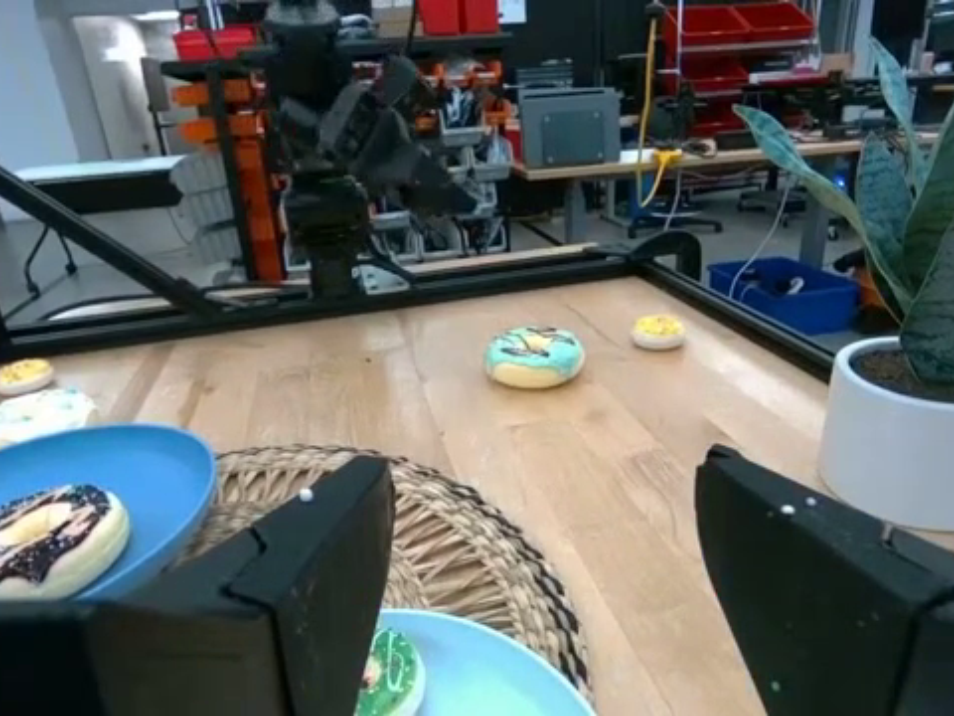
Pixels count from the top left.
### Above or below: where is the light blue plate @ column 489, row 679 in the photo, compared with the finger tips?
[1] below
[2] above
1

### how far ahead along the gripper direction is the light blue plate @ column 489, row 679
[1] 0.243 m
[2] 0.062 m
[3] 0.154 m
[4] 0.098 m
4

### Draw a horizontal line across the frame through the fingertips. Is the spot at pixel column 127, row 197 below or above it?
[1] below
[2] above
2

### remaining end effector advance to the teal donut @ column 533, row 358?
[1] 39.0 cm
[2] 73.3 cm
1

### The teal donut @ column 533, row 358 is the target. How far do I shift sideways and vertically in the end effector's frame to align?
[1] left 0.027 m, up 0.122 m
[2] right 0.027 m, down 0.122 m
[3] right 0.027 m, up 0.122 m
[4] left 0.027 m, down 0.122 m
2

